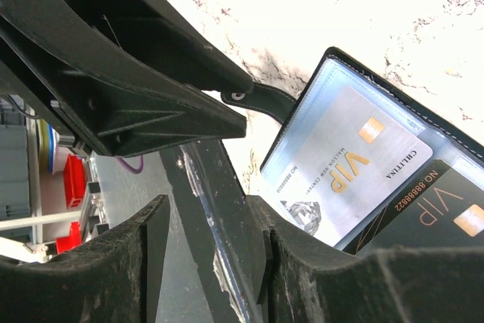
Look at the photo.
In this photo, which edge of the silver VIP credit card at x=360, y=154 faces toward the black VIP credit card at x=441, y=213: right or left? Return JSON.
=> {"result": "right"}
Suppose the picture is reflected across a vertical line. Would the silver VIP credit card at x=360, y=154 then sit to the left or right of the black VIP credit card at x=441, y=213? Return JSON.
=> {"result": "right"}
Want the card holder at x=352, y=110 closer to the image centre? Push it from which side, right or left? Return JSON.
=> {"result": "right"}
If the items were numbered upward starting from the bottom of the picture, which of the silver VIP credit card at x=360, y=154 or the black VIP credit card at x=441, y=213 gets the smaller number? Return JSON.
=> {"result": "the black VIP credit card"}
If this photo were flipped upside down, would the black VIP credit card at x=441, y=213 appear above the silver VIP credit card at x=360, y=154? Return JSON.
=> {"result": "yes"}
